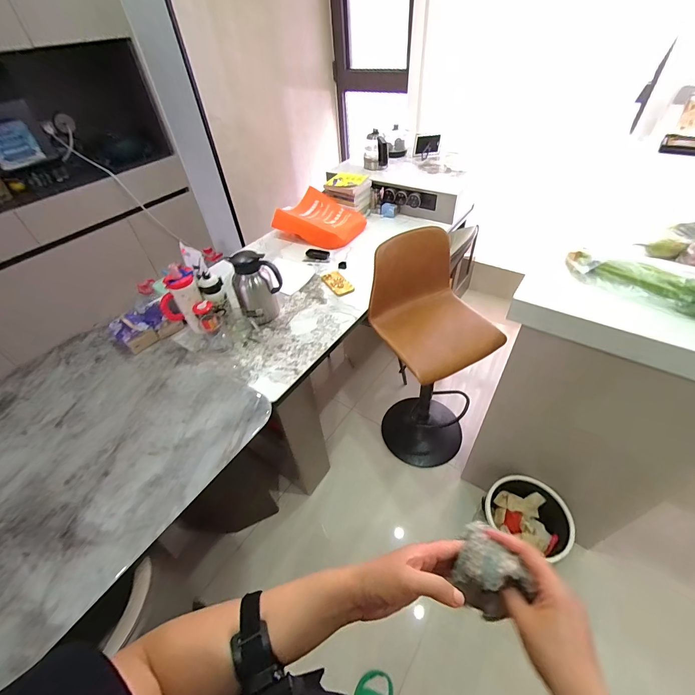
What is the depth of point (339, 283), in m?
1.363
